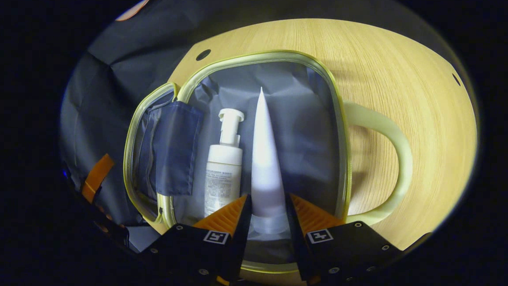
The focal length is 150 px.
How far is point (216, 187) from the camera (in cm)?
16.0
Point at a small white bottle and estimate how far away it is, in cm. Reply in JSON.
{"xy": [222, 187], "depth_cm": 16.0}
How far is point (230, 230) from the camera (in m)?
0.075
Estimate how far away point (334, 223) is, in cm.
7.5
